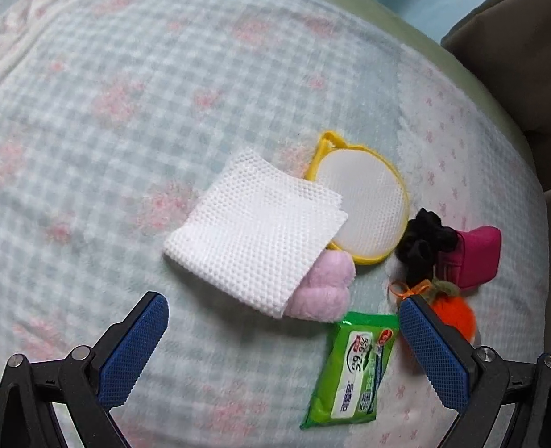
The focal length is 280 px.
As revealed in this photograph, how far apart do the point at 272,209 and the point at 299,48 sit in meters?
0.185

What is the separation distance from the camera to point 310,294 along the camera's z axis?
6.70 inches

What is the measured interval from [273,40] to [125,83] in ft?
0.507

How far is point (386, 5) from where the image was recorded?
1.582 feet

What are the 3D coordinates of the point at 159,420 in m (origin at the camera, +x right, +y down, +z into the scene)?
(-0.090, 0.151, 0.158)

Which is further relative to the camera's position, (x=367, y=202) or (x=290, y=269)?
(x=367, y=202)

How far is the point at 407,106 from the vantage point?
0.289 meters

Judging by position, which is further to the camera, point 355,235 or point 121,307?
point 355,235

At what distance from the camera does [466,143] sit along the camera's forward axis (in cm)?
32.0

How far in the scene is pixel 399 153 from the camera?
0.883 feet

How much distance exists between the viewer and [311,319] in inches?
6.95

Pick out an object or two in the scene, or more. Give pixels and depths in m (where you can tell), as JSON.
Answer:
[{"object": "white mesh cloth", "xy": [255, 234]}, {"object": "pink plush", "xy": [322, 290], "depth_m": 0.173}, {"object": "green wipes pack", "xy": [351, 379], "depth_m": 0.191}, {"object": "checked bedspread", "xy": [106, 123], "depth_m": 0.181}]

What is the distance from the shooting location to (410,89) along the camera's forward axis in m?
0.297

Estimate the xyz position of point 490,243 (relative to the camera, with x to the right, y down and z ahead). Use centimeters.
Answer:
(24.3, 2.3, 24.2)

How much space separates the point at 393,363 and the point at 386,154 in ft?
0.696

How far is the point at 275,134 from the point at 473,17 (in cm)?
52.3

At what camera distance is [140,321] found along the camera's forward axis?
0.294 ft

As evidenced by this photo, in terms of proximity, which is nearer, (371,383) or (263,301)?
(263,301)
